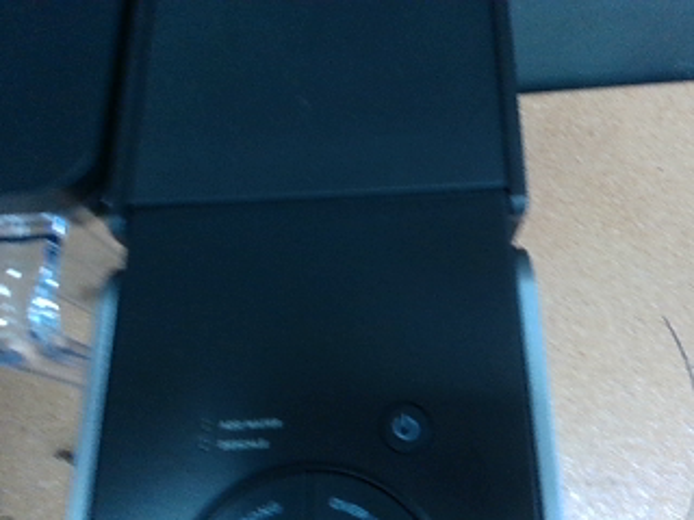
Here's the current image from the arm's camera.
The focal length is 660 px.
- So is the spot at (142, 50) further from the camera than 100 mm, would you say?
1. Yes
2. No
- 1
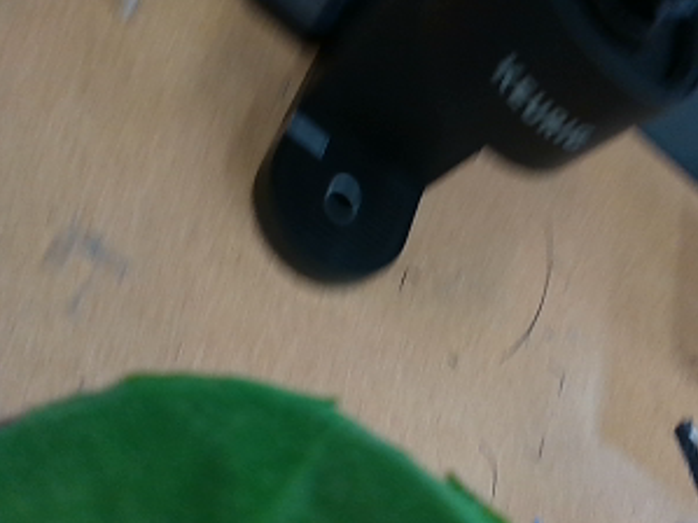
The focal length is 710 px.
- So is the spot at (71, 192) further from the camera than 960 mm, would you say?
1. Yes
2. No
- 2
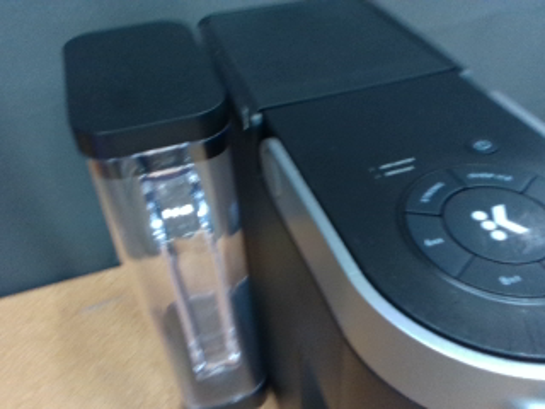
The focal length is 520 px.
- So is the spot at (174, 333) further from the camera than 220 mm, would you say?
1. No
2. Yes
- 2
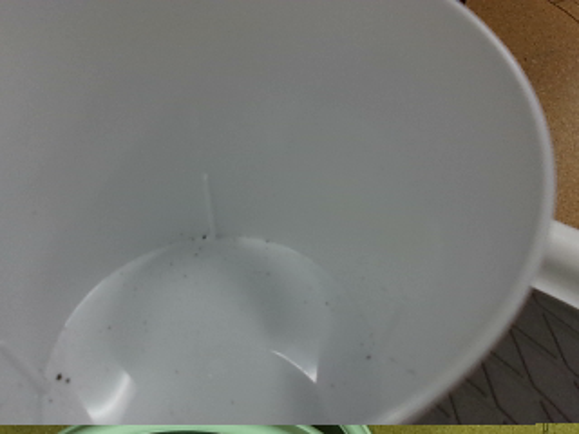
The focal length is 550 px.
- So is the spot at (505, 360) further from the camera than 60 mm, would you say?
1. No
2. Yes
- 2
